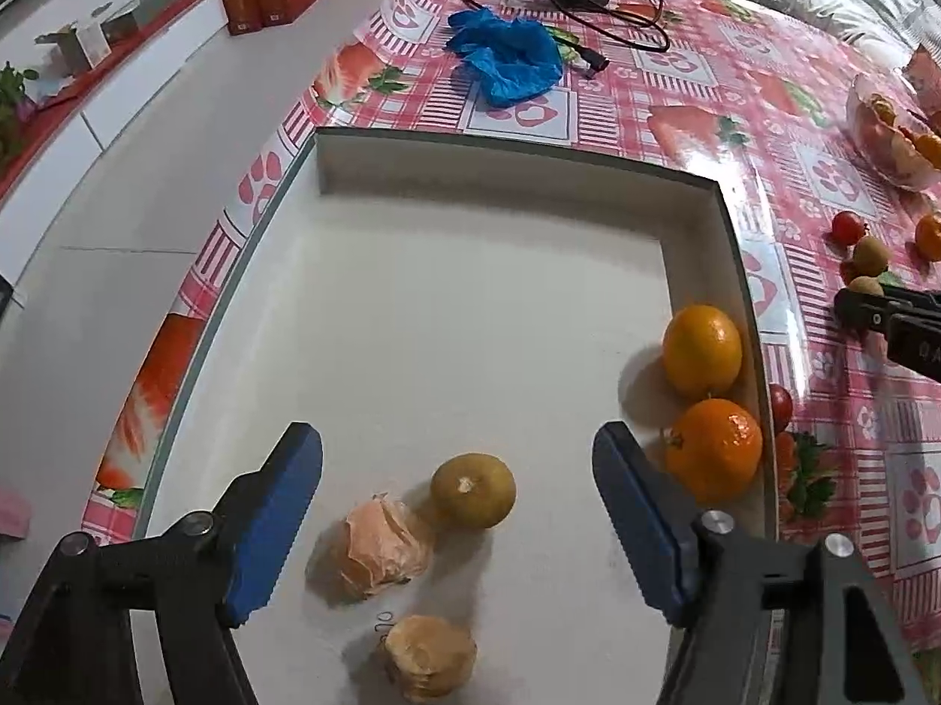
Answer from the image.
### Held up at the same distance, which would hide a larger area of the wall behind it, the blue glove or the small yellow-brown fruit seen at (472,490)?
the blue glove

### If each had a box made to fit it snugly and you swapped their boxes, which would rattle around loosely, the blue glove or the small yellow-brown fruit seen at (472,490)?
the small yellow-brown fruit

